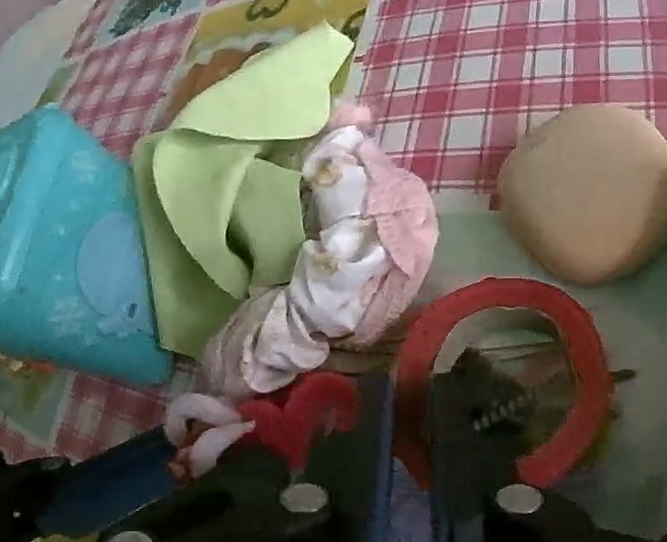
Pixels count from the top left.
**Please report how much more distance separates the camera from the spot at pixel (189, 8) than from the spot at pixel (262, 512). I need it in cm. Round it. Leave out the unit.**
22

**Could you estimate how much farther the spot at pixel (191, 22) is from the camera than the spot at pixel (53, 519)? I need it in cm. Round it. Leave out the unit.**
17

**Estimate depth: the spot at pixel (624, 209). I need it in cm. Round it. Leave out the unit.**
12

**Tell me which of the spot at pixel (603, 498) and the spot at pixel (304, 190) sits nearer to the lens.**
spot at pixel (603, 498)

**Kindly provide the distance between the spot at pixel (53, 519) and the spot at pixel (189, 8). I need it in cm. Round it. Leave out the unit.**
28

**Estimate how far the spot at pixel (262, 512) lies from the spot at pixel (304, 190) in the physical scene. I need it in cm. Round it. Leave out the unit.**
10

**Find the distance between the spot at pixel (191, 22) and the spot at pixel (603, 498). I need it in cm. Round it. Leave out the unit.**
30

